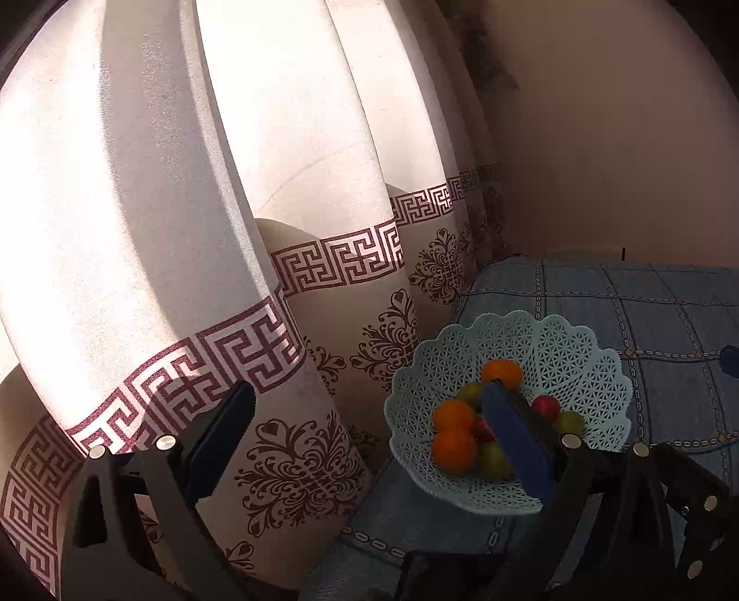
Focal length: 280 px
- How far apart, point to point, are the spot at (211, 176) and the spot at (169, 208)? Measure in cm.
- 2.6 centimetres
- Can you tell how far the spot at (442, 150) is from the camera? Measure in cm.
- 49.9 centimetres
- How much further from the camera does the spot at (439, 326) appear to be than the spot at (211, 176)? Measure in cm.
- 38.8 centimetres
- Could you estimate how far the spot at (280, 314) is from the camera? Measure in cm.
- 15.8 centimetres
- Compute the depth of the spot at (538, 248) in camera coordinates. Measure in cm.
- 112.1 centimetres
- If I'm looking through this camera, how far away is the spot at (419, 525)? Measure in cm.
- 16.7 centimetres
